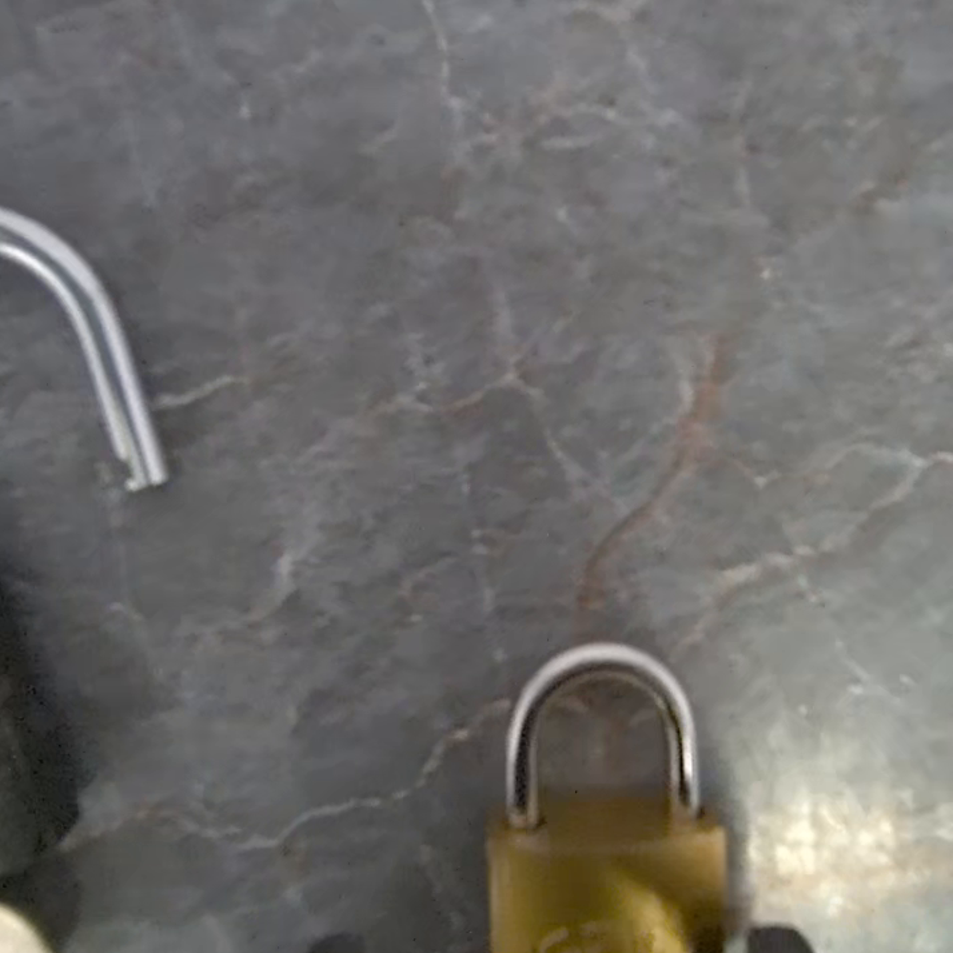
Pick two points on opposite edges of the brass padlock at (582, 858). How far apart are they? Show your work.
True size ≈ 2.5 cm
Opposite edges: (487, 862), (731, 853)
Size in the image = sqrt((731 - 487)^2 + (862 - 853)^2) = 244 px
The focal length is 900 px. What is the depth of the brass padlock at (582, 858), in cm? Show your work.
Distance = focal length * true size / size in the image = 900 * 2.5 / 244 = 9.2 cm
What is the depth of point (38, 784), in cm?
8.9
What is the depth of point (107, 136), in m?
0.087
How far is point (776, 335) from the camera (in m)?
0.092
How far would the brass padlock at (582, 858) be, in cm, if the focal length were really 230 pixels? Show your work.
Distance = focal length * true size / size in the image = 230 * 2.5 / 244 = 2.4 cm
